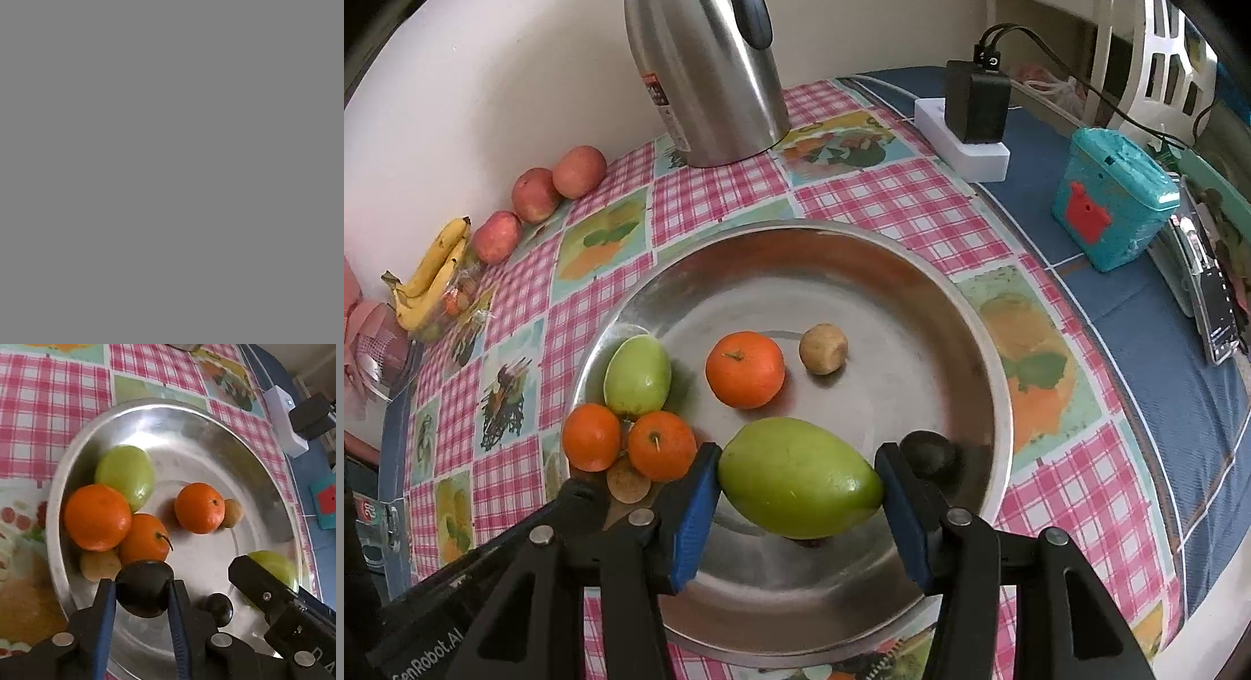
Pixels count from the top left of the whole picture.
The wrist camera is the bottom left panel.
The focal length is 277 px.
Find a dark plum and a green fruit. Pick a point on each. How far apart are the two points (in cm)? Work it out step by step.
Dark plum: at (145, 588), depth ≈ 11.4 cm
Green fruit: at (273, 564), depth ≈ 15.3 cm
Offset across the image ≈ 8.0 cm
Depth offset = 15.3 - 11.4 = 3.9 cm
Straight-line distance = √(offset across the image² + depth offset²) = √(8.0² + 3.9²) = 8.9 cm
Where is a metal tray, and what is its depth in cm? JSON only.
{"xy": [170, 422], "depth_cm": 22.2}
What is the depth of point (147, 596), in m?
0.114
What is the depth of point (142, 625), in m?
0.176
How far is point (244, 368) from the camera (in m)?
0.386
